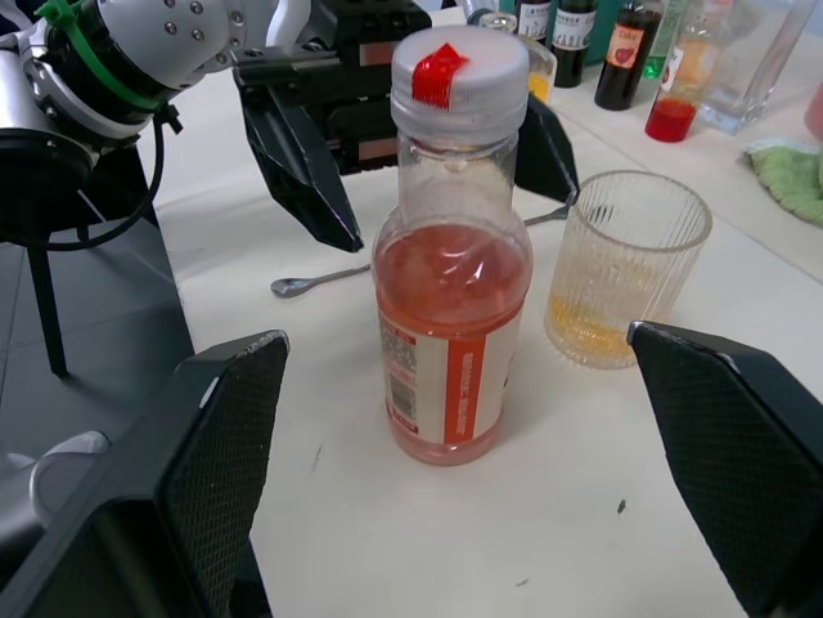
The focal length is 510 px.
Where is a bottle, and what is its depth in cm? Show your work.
Pixel: (453, 250)
Opposite edges: (374, 245), (529, 245)
Apparent size = 529 - 374 = 155 px
Physical size ≈ 5.6 cm
Distance from the camera = focal length · physical size / apparent size = 510 · 5.6 / 155 = 18.4 cm
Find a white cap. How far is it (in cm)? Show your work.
Pixel: (484, 112)
Opposite edges: (392, 85), (527, 85)
Apparent size = 527 - 392 = 135 px
Physical size ≈ 3.6 cm
Distance from the camera = focal length · physical size / apparent size = 510 · 3.6 / 135 = 13.6 cm
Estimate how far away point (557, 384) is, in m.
0.294
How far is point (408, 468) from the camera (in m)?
0.259
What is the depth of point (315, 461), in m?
0.261
